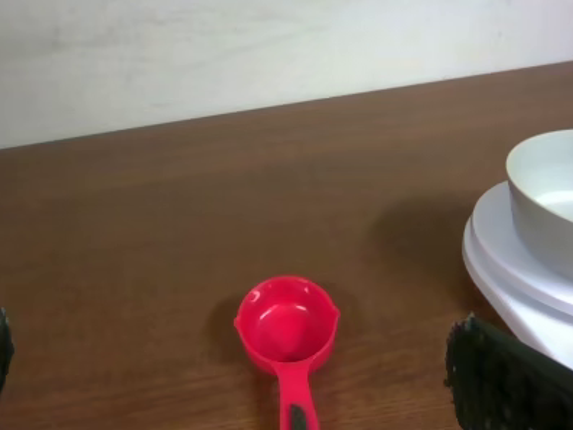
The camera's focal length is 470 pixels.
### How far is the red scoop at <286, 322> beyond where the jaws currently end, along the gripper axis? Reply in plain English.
For the fingertips to be even with the red scoop at <286, 322>, the arm must advance 159 mm.

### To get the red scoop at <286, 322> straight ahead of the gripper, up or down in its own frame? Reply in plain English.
To aim directly at the red scoop at <286, 322>, the end effector must shift, in its own frame, down.

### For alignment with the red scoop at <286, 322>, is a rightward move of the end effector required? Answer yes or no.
yes

